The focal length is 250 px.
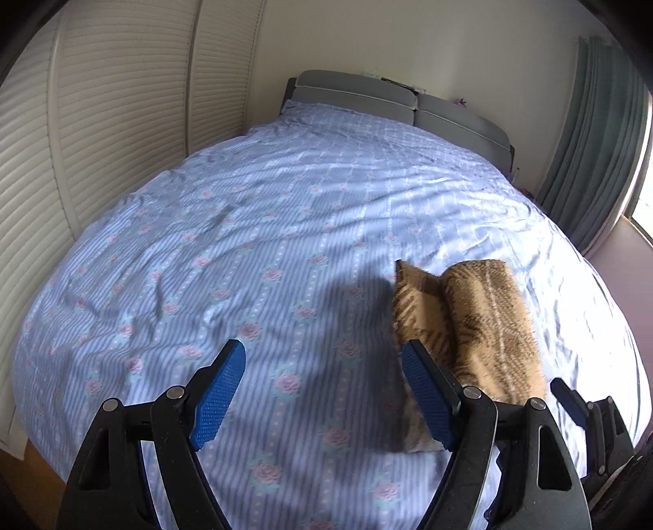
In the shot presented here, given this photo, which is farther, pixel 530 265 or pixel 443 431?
pixel 530 265

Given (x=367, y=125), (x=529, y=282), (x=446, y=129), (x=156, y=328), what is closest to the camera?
(x=156, y=328)

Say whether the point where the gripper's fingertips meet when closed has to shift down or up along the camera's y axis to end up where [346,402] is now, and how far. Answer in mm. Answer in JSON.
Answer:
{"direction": "down", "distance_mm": 79}

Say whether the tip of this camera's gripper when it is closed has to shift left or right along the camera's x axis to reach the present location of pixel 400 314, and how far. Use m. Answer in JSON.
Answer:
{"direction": "right", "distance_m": 0.076}

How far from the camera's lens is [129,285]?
0.853 ft

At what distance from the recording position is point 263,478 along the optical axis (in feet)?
0.503

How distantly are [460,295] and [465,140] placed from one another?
6.049ft

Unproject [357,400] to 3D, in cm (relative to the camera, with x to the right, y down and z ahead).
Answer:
(3.2, 11.4, 21.0)

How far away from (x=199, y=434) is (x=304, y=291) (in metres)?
0.239

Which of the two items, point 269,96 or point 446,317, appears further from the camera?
point 269,96

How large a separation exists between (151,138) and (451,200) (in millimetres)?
1350

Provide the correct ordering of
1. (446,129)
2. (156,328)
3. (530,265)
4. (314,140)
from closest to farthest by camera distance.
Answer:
(156,328), (530,265), (314,140), (446,129)

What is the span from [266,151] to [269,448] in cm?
71.6

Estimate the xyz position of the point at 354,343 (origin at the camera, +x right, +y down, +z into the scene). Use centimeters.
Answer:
(3.3, 6.9, 25.0)

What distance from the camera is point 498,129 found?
1.423 metres

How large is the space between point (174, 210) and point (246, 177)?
177 millimetres

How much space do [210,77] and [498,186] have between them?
1906 mm

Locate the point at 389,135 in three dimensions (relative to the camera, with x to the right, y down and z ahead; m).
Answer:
(0.355, -0.752, 1.151)

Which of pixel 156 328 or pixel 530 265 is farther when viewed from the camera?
pixel 530 265

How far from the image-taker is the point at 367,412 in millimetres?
202

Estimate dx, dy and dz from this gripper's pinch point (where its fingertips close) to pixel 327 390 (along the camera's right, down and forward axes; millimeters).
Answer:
(5, 70, 83)

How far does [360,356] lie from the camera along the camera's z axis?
24.0 centimetres

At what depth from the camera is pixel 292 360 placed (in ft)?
0.755

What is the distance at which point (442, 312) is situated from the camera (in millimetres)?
248

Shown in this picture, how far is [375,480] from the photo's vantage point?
0.517ft

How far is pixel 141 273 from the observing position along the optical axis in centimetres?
27.7

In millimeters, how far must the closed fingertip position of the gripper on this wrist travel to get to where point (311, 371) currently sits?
109
